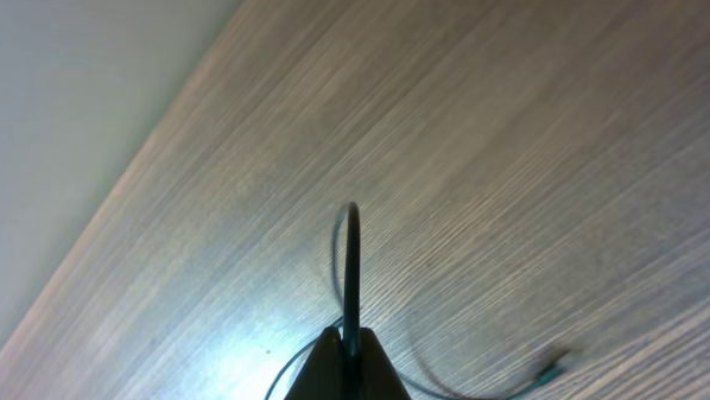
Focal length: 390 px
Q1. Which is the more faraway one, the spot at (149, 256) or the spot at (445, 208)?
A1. The spot at (149, 256)

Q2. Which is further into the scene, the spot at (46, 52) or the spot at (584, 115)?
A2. The spot at (46, 52)

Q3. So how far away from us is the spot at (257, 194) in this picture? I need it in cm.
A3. 41.1 cm

